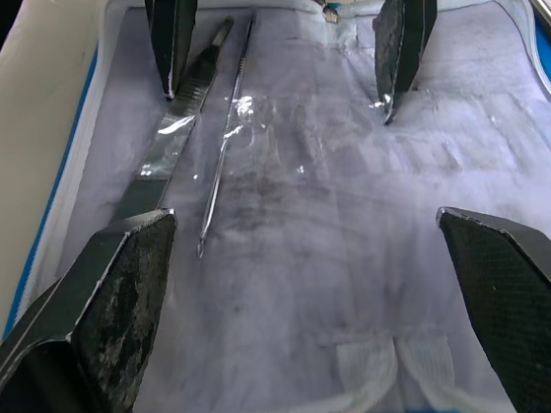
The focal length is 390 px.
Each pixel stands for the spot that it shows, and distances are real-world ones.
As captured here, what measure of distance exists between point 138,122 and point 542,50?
0.515ft

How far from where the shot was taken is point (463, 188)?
11.8 centimetres

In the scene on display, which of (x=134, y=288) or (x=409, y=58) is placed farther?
(x=409, y=58)

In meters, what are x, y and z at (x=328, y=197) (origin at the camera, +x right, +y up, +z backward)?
(0.015, 0.003, -0.113)

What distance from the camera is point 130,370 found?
70 mm

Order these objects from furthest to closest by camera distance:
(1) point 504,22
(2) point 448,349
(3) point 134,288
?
(1) point 504,22 > (2) point 448,349 > (3) point 134,288

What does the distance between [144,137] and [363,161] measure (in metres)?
0.068

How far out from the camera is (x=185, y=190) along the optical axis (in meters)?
0.111

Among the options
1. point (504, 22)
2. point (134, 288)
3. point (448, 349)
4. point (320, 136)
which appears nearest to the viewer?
point (134, 288)

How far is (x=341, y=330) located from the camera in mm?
95

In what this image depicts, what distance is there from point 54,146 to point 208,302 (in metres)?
0.076

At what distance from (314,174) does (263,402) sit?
62 millimetres

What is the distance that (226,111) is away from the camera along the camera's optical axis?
0.129 meters

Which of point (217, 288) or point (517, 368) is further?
point (217, 288)

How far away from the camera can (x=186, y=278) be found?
10.1 centimetres

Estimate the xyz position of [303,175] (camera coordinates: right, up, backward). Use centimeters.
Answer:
(0.8, 0.9, -11.5)

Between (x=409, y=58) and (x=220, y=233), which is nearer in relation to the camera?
(x=220, y=233)

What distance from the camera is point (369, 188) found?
0.380ft

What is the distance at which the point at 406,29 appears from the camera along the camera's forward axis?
0.129 m

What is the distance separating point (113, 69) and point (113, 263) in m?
0.096

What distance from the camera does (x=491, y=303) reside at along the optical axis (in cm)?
7.8

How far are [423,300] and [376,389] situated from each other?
2.6cm

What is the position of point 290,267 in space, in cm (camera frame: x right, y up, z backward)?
(0.4, -1.6, -10.2)
